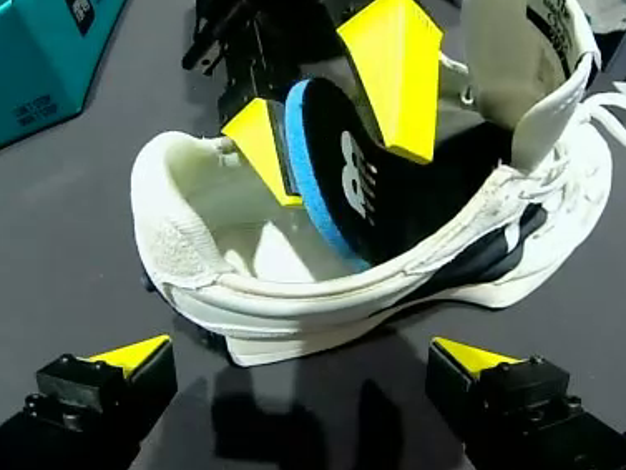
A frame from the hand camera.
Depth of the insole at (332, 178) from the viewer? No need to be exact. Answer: Approximately 0.10 meters.
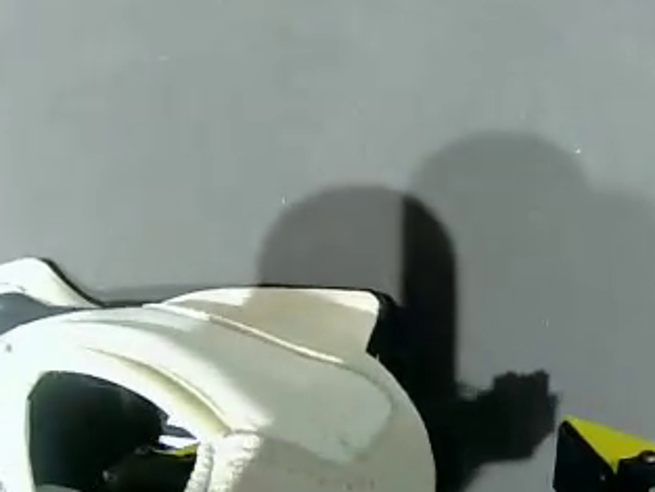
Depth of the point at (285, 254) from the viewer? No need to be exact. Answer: Approximately 0.16 meters.
